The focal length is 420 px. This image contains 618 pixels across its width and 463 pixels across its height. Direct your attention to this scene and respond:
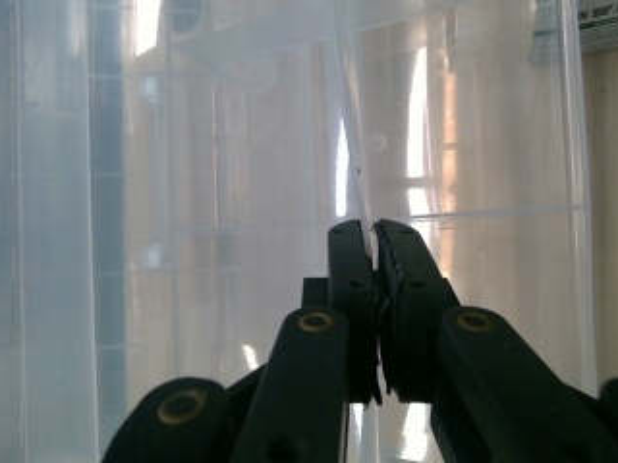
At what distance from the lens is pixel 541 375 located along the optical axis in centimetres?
6.1

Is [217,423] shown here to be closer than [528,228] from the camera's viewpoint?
Yes

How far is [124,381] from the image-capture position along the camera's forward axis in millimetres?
368

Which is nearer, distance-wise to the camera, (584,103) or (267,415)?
(267,415)

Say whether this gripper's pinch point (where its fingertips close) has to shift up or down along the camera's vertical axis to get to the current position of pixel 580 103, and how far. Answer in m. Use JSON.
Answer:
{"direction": "up", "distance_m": 0.085}

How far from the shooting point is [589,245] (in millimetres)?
246

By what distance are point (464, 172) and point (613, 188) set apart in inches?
3.36

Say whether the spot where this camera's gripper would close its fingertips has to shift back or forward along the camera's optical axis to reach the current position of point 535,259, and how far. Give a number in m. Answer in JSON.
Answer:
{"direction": "forward", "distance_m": 0.146}

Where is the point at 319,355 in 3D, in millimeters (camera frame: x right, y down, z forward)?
(2, 20, 69)

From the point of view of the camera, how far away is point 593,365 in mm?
246

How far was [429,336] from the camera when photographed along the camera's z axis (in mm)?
82

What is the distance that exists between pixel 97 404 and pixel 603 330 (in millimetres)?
392

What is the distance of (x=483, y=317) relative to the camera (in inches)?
3.01

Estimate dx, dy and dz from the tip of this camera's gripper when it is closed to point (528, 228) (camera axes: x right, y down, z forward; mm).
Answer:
(125, -9, 147)

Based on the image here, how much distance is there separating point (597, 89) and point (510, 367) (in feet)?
0.82

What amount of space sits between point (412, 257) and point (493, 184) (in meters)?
0.20

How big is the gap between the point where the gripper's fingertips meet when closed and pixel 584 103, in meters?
0.22

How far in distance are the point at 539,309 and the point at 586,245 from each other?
0.05 metres

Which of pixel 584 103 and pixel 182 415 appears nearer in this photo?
pixel 182 415

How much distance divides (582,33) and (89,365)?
43.6 cm

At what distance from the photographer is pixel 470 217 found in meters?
0.27

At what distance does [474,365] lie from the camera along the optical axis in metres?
0.06

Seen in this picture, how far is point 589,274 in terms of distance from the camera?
24.7cm

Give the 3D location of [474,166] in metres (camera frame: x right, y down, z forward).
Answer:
(0.108, -0.042, 0.270)

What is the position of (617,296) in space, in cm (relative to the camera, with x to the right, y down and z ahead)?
(18.4, 3.9, 24.0)
